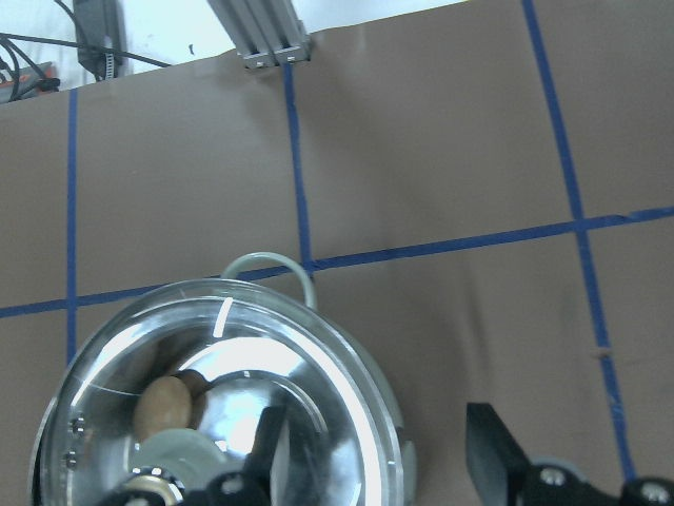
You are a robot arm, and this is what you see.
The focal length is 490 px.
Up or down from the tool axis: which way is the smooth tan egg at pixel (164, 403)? down
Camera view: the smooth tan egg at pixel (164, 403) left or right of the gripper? left
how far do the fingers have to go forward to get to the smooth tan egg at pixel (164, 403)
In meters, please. 0.210
